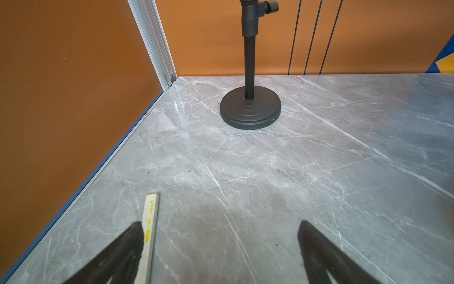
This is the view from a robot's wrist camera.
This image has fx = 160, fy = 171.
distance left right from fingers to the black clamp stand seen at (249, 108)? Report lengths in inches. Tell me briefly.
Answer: 2.0 in right, approximately.
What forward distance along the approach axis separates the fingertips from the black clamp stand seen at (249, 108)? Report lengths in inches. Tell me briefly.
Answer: Around 8.0 in forward.
